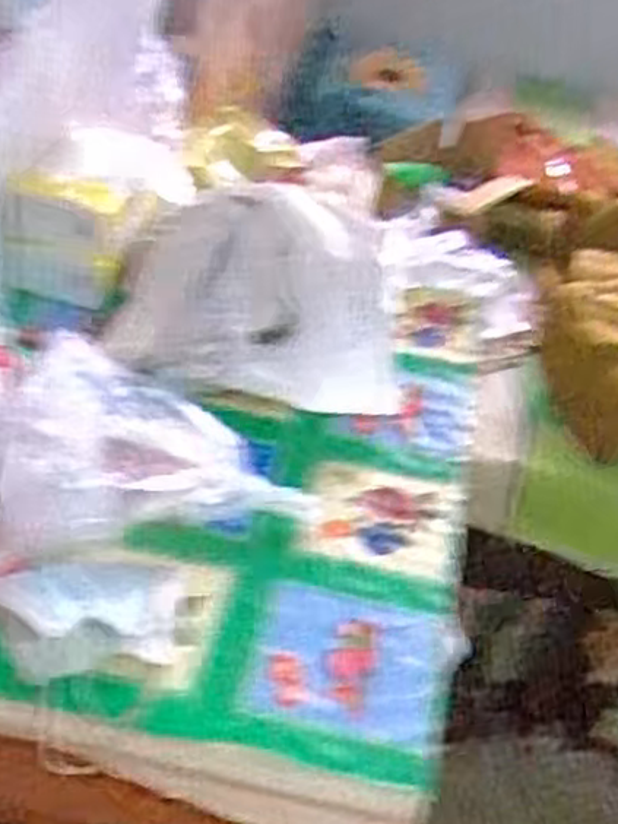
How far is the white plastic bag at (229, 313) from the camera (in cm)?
103.2
